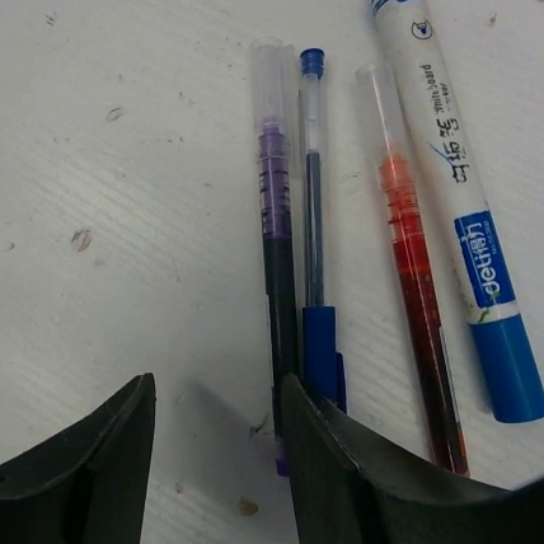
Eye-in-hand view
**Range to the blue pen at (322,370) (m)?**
0.16 m

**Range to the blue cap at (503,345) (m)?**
0.15 m

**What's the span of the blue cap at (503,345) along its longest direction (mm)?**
30 mm

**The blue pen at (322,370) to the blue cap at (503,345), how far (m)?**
0.05 m

